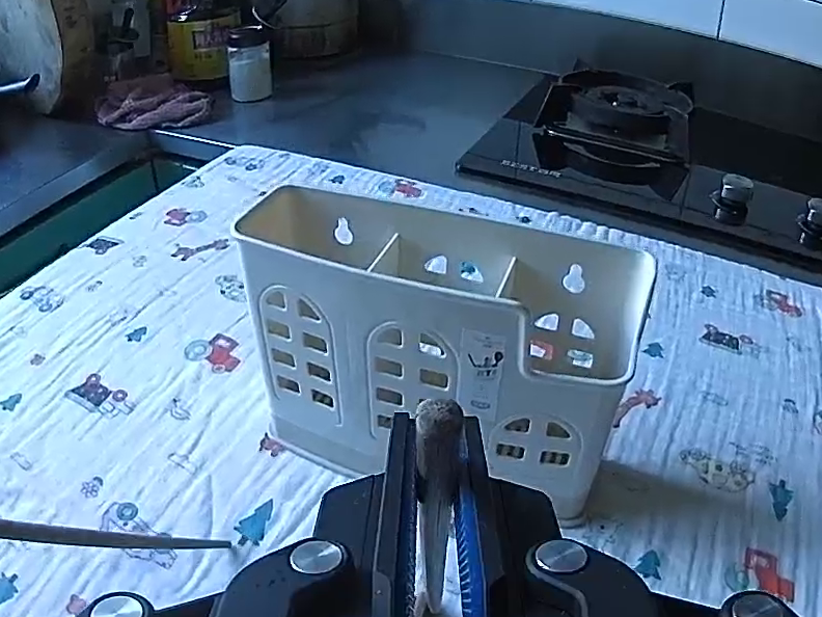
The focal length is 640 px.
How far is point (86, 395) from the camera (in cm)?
39.4
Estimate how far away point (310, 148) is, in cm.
76.9
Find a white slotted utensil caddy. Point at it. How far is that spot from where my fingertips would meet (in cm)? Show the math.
Where the fingertips would meet: pixel (430, 452), depth ~ 12.9 cm
White slotted utensil caddy: pixel (384, 305), depth ~ 27.6 cm
Ahead = object depth - fingertip depth = 27.6 - 12.9 = 14.7 cm
Right of the fingertips ~ -1.8 cm
Down from the fingertips ~ -2.3 cm
Straight-line distance = sqrt(ahead**2 + right**2 + down**2) = sqrt(14.7**2 + (-1.8)**2 + (-2.3)**2) = 15.0 cm
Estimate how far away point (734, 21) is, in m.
0.911
